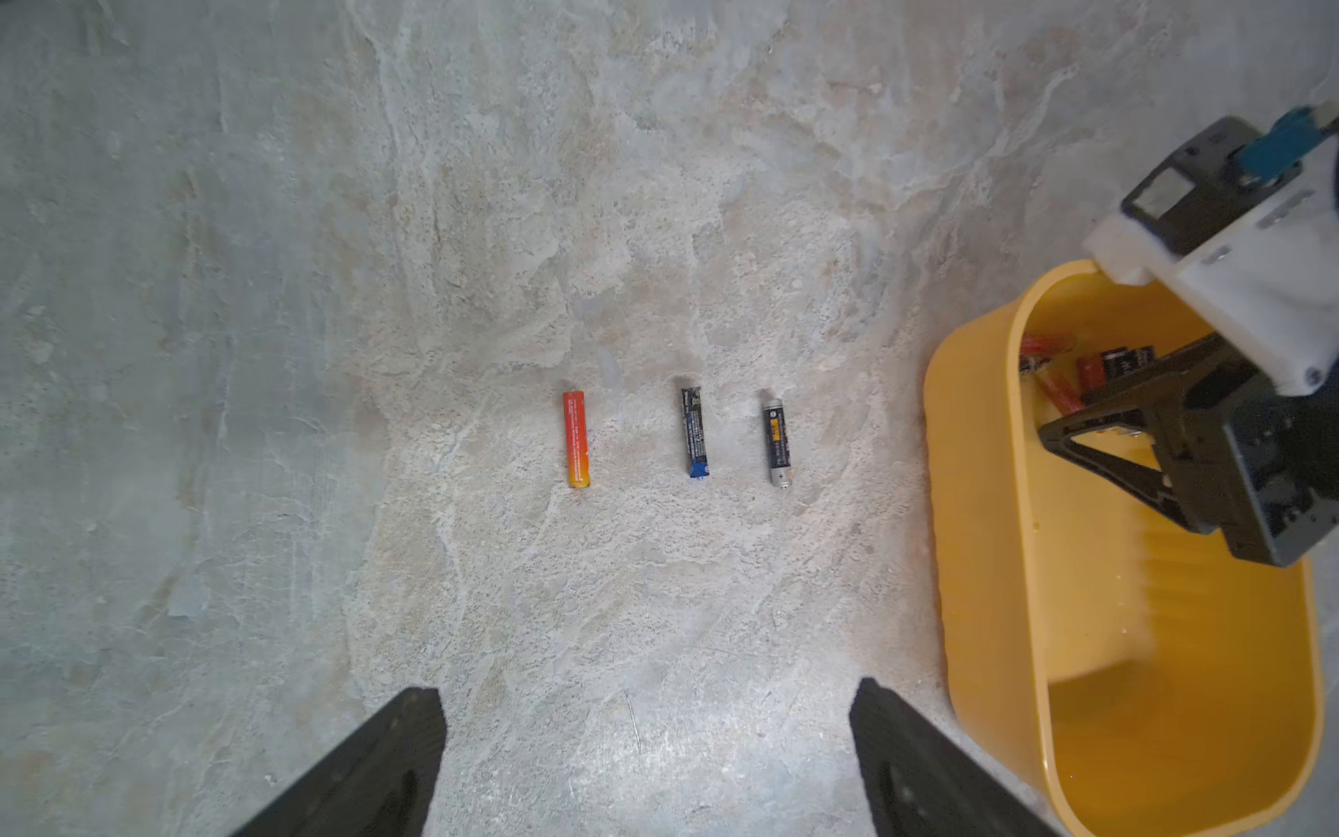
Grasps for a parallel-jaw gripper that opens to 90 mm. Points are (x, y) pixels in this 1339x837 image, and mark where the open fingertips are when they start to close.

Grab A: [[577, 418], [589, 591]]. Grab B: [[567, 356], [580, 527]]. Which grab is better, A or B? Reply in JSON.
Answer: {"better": "B", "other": "finger_hits_object"}

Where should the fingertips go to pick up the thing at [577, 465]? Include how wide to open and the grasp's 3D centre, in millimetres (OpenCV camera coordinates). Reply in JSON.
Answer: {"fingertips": [[544, 444], [610, 437]], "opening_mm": 31, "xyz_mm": [-36, 3, 223]}

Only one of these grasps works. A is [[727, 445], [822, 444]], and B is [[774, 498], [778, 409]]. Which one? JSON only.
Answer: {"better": "A", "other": "finger_hits_object"}

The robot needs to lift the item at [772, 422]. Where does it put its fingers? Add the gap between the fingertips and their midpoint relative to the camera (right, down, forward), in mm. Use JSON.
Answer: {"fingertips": [[743, 455], [803, 432]], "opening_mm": 35, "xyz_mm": [62, 5, 242]}

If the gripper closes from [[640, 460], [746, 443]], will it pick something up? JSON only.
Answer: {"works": true}

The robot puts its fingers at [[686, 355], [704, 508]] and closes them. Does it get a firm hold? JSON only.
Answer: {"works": true}

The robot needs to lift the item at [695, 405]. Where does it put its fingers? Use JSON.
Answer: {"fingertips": [[663, 435], [720, 429]]}

